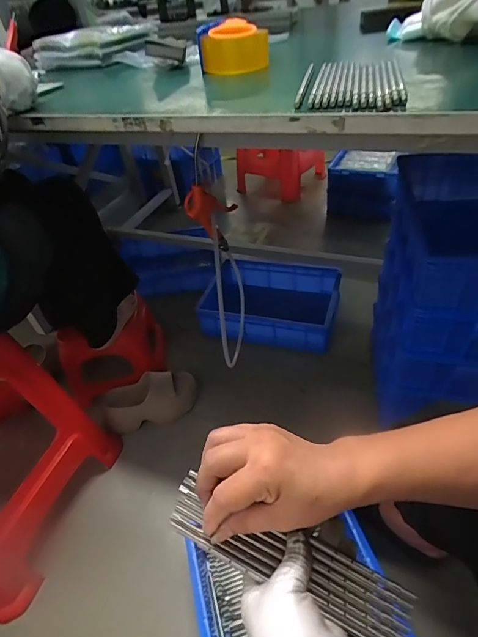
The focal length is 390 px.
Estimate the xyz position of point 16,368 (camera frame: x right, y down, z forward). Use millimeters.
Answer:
(-402, 90, 696)

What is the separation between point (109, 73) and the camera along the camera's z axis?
886 mm

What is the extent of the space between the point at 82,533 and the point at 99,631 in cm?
17.9

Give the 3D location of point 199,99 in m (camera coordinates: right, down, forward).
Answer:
(-0.072, -0.401, 0.706)

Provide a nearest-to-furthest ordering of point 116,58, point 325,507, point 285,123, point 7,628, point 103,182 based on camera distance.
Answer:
point 325,507, point 285,123, point 7,628, point 116,58, point 103,182

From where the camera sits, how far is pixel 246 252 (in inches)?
52.68

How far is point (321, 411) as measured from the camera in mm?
984

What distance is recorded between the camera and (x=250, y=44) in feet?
2.21

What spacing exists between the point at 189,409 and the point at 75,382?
31.0 cm

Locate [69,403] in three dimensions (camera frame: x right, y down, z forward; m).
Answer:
(-0.355, 0.179, 0.811)

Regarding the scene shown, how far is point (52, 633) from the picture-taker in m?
0.70

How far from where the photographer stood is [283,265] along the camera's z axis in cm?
132.3

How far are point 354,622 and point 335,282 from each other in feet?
3.53

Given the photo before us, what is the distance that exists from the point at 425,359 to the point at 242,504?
52.3cm

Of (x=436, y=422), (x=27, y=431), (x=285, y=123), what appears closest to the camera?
(x=436, y=422)

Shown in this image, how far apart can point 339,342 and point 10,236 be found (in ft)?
3.02

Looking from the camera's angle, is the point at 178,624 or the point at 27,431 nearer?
the point at 178,624

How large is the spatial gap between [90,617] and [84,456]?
29.1cm

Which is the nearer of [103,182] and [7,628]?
[7,628]

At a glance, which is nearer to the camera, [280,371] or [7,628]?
[7,628]

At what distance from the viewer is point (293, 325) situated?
1083mm

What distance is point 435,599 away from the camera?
0.67 metres

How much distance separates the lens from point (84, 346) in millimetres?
960
